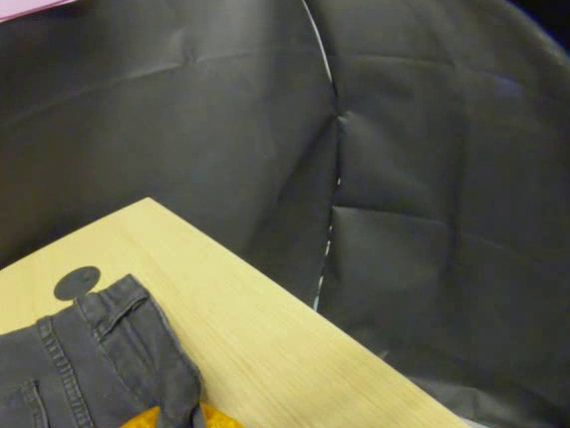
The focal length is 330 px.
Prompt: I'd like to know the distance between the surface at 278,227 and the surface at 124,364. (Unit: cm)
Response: around 46 centimeters

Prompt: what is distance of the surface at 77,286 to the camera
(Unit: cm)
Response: around 24 centimeters

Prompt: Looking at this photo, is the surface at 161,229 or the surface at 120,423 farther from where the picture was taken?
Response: the surface at 161,229

